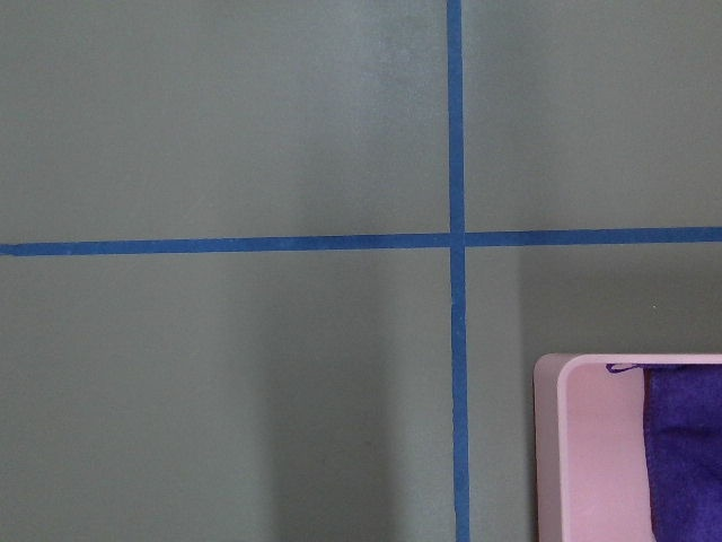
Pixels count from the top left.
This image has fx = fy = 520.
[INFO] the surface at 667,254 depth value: 34.4 cm
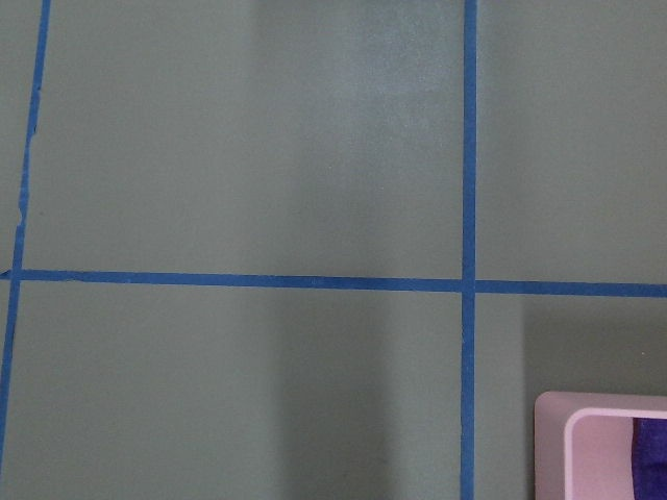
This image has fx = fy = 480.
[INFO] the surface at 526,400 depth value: 36.7 cm
